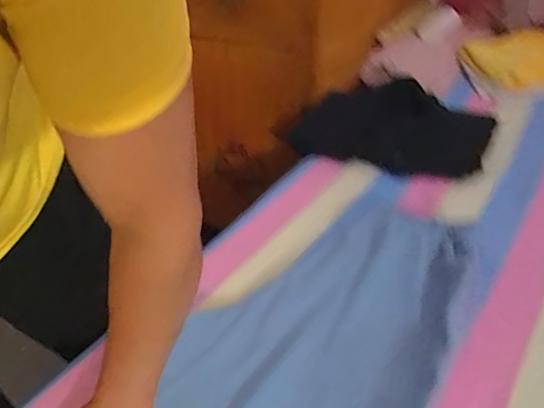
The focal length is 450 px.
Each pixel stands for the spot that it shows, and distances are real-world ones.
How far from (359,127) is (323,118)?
0.088m

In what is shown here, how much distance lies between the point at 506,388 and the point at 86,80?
0.466m

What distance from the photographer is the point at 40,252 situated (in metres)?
0.475

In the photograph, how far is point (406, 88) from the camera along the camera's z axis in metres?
0.915

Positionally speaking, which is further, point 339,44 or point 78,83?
point 339,44

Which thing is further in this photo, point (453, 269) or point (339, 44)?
point (339, 44)

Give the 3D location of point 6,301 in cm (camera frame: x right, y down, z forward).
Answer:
(-31.3, 11.5, 49.2)

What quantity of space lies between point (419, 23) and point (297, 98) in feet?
1.085

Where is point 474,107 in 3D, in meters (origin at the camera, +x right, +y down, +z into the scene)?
(0.421, -0.198, 1.016)

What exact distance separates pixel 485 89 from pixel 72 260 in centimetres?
87.6

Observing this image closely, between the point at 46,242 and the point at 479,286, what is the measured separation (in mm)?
479

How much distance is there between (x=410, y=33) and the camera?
3.528 feet

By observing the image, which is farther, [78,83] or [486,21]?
[486,21]

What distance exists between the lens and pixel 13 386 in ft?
1.601

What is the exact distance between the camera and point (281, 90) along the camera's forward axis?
97.2 cm

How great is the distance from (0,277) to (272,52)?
687mm

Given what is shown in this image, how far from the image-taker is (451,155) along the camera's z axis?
928 mm

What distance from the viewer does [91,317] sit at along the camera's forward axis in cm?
48.9

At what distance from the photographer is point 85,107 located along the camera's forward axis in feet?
0.657

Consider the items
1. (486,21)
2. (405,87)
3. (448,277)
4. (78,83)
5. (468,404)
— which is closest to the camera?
(78,83)

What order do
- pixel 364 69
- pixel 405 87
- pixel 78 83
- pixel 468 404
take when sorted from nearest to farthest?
pixel 78 83 < pixel 468 404 < pixel 405 87 < pixel 364 69

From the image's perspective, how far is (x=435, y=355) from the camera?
0.465 m

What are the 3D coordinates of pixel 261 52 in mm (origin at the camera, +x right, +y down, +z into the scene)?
(-26, -311, 967)
